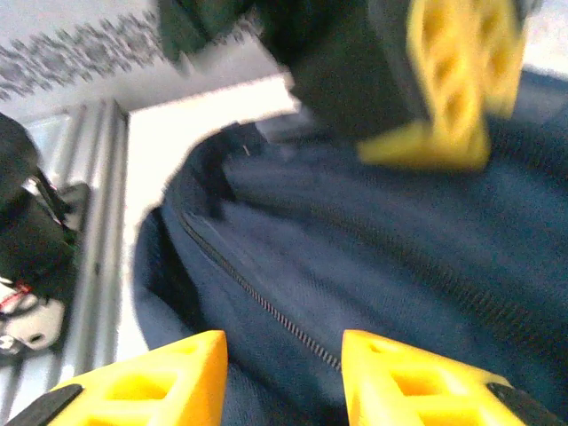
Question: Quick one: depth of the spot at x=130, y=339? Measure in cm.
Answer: about 26.3 centimeters

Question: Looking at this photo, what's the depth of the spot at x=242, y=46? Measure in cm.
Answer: about 55.0 centimeters

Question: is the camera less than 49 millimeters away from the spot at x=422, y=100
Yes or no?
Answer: no

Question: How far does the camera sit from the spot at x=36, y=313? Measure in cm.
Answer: about 28.0 centimeters

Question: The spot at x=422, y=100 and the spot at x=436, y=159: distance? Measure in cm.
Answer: about 2.6 centimeters

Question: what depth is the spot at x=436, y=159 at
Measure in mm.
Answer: about 107 millimeters

